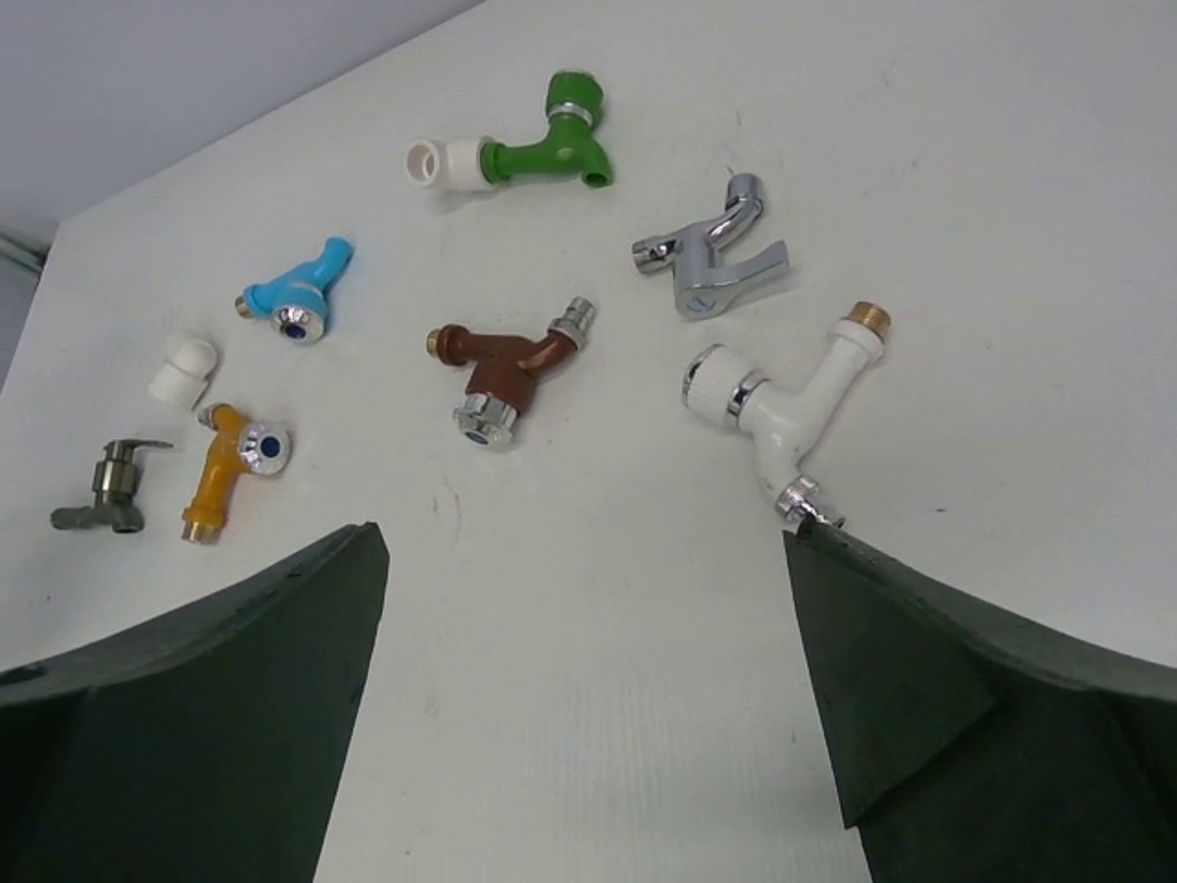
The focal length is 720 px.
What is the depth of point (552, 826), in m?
0.347
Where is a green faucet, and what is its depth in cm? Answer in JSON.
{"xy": [475, 164], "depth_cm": 50.0}
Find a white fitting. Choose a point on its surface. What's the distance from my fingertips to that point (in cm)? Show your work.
Where the fingertips would meet: pixel (584, 535), depth ~ 14.9 cm
White fitting: pixel (434, 164), depth ~ 50.6 cm
Ahead = object depth - fingertip depth = 50.6 - 14.9 = 35.7 cm
Right of the fingertips ~ -10.9 cm
Down from the fingertips ~ -22.0 cm
Distance = sqrt(ahead**2 + right**2 + down**2) = sqrt(35.7**2 + (-10.9)**2 + (-22.0)**2) = 43.3 cm
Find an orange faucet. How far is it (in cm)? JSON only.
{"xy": [247, 446], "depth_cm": 49.6}
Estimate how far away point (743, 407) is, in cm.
35.3
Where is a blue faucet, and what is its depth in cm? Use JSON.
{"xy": [291, 302], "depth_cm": 53.2}
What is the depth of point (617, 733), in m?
0.349
